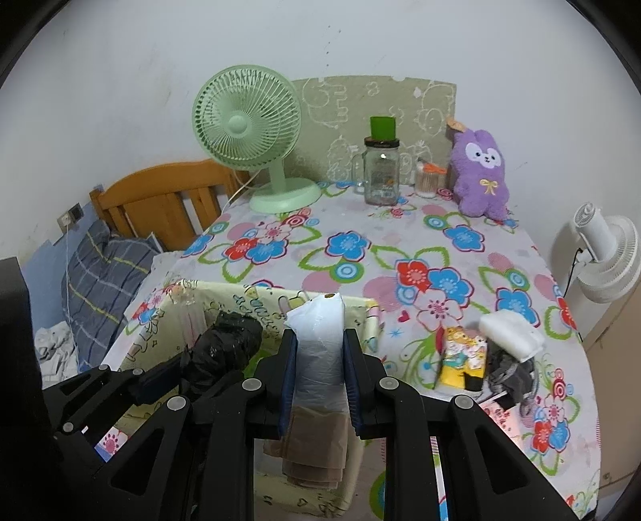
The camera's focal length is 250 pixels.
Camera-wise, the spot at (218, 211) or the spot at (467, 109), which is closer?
The spot at (218, 211) and the spot at (467, 109) differ in depth, and the closer of them is the spot at (467, 109).
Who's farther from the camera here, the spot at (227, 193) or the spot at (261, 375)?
Measured from the camera, the farther of the spot at (227, 193) and the spot at (261, 375) is the spot at (227, 193).
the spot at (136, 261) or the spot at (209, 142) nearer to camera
Checking the spot at (136, 261) against the spot at (209, 142), the one with less depth is the spot at (209, 142).
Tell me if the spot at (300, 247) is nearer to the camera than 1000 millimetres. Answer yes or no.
Yes.
